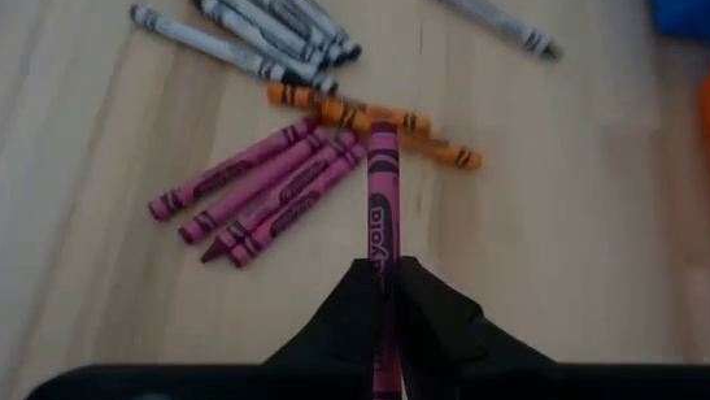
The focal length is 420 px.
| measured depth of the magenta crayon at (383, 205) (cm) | 10.9 |
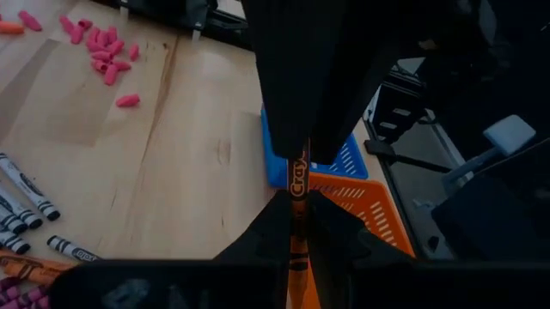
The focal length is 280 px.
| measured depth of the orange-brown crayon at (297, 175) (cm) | 10.1 |
